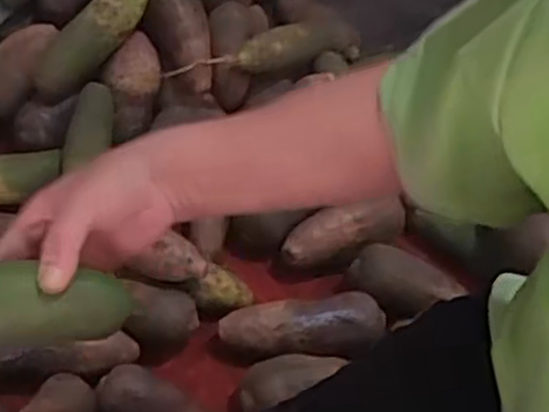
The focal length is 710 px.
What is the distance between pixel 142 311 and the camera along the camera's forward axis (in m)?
0.747

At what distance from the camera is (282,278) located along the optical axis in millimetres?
862

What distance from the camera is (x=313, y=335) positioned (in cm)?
79.3

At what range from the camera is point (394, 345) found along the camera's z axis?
20.31 inches

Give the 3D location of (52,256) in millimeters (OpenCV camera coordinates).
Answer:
(-126, 28, 387)

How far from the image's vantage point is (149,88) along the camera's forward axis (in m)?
0.921

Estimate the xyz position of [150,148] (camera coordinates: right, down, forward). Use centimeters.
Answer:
(-7.8, -3.5, 43.7)

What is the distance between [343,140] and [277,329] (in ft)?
1.248

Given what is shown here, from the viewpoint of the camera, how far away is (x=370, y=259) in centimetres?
85.7

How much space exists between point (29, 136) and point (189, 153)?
502mm

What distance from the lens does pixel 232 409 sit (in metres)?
0.732

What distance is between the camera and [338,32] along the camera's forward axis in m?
1.051

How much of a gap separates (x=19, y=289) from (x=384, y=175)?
0.750 ft

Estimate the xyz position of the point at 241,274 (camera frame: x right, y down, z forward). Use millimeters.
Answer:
(-44, 81, 852)

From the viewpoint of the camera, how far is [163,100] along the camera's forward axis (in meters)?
0.921

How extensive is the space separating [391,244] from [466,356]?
379 millimetres
